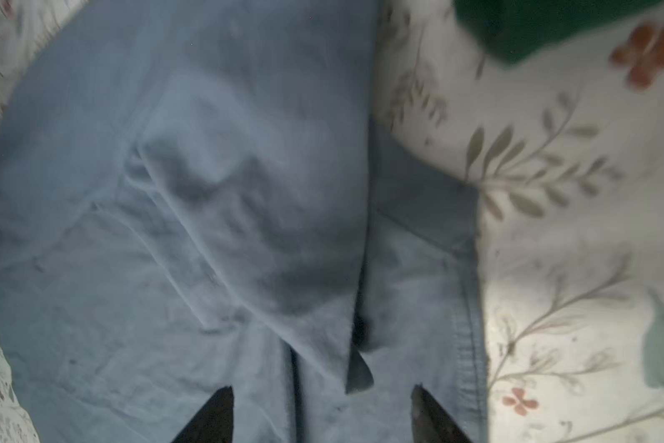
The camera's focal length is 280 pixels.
[request] fingertips—the bare floral table cover at 591,138 distance? Measure in centimeters.
[reply] 12.6 cm.
